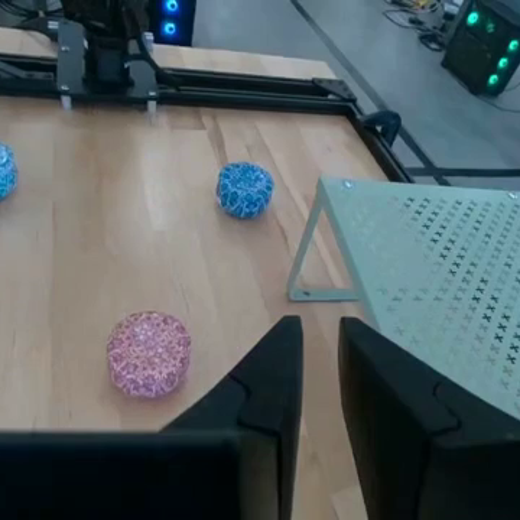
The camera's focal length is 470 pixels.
<question>Poking the patterned ball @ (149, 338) so it moves toward the image's vertical centre line: left or right side?</question>
<answer>left</answer>
<question>Which way should the camera turn, right or left, for the patterned ball to still be visible after whatever is at the centre of the current view has left the frame?</question>
<answer>left</answer>
